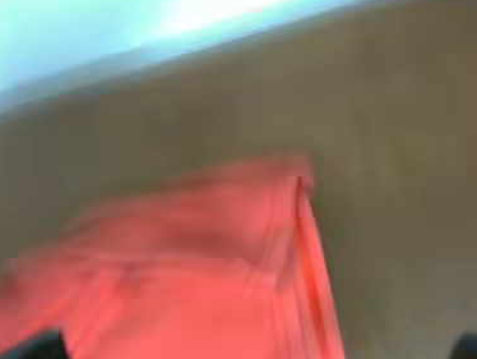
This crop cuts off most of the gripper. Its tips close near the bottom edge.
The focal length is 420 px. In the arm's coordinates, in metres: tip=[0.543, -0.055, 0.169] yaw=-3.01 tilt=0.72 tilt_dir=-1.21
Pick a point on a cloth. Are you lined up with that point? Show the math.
Cloth: at (179, 285)
Where the gripper would land if lowered straight down: (314, 329)
Error right in the image ≈ -0.091 m
Error up in the image ≈ 0.028 m
Image right, in the arm's axes = (cos(yaw), sin(yaw)) = (cos(-3.01), sin(-3.01)) = (-0.991, -0.131)
Image up, in the arm's axes = (-sin(yaw), cos(yaw)) = (0.131, -0.991)
Move = error right × image right + error up × image up = -0.091 × (-0.991, -0.131) + 0.028 × (0.131, -0.991) = (0.094, -0.016) m
Goal = tip + move = (0.543, -0.055) + (0.094, -0.016) = (0.637, -0.071) m
Distance to move = √(0.094² + (-0.016)²) = 0.095 m
Lined up (within 0.02 m)? 0.095 ≥ 0.02, so no
